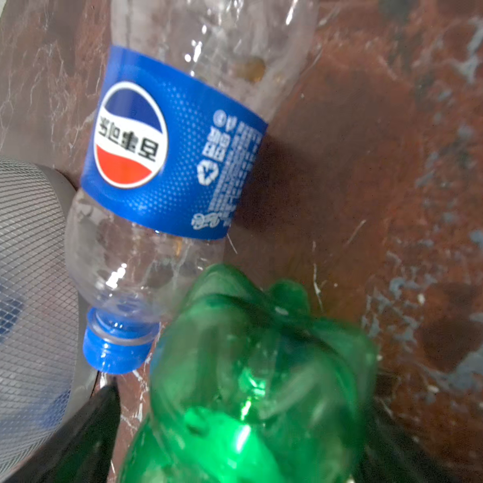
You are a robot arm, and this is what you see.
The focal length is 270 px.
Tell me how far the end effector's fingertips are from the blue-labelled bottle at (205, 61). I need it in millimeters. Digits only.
98
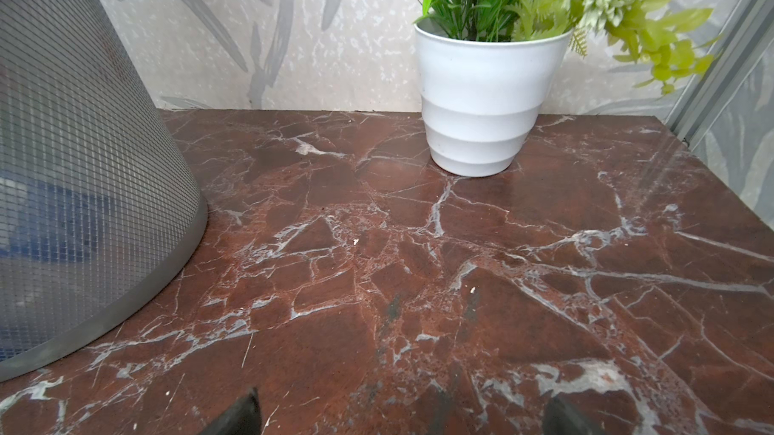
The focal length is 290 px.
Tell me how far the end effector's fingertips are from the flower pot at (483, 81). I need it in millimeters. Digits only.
217
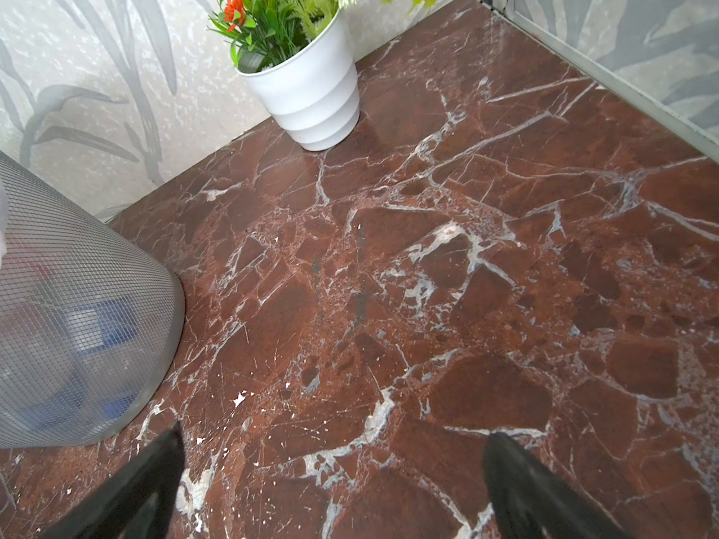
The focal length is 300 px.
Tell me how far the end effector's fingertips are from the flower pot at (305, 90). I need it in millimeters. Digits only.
313
